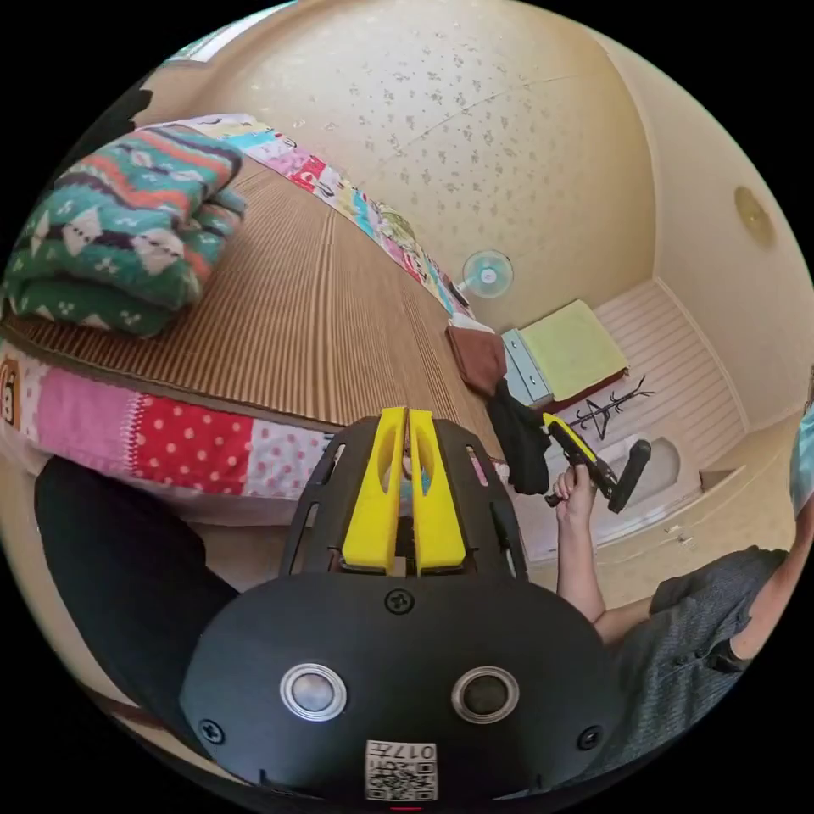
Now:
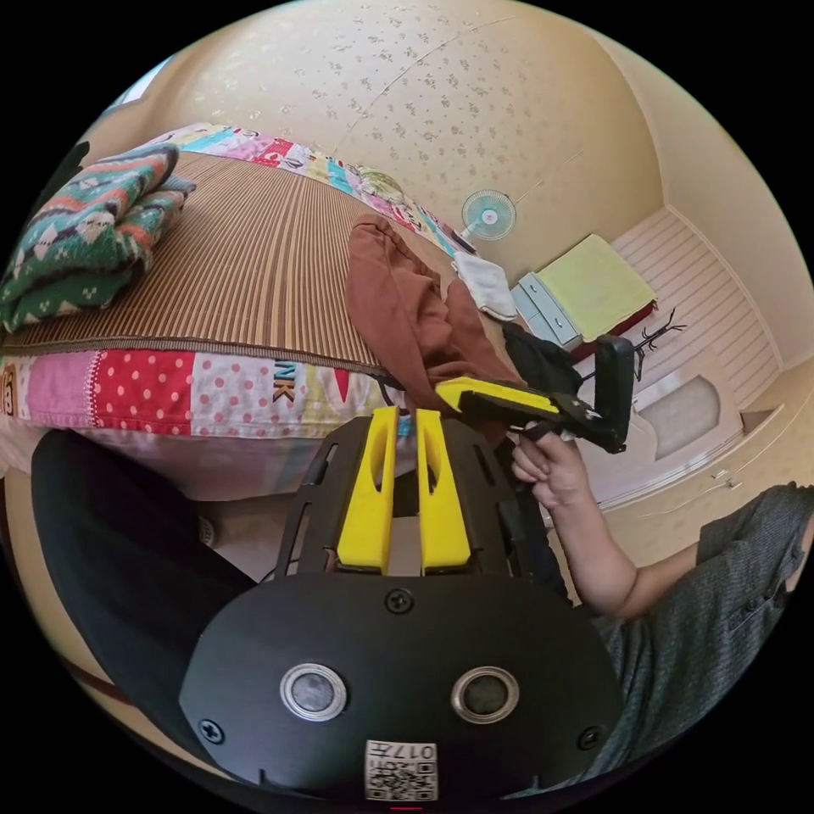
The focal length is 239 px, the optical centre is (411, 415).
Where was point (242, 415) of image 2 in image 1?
[292, 482]
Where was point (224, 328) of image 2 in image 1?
[278, 394]
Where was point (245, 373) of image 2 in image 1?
[299, 444]
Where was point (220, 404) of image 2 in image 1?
[274, 471]
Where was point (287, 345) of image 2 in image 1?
[333, 419]
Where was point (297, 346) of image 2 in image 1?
[340, 420]
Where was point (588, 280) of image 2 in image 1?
[566, 343]
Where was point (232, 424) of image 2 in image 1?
[281, 488]
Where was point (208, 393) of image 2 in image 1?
[264, 460]
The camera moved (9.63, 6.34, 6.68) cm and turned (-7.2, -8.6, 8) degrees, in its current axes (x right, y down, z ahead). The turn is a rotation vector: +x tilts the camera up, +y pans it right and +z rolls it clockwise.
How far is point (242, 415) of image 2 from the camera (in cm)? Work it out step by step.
Same point in image 1: (292, 482)
Lens distortion: too large to triangulate
Depth by eye ≈ 23.3 cm
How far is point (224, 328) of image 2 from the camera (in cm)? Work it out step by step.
Same point in image 1: (278, 394)
Lens distortion: too large to triangulate
Depth by eye ≈ 22.4 cm
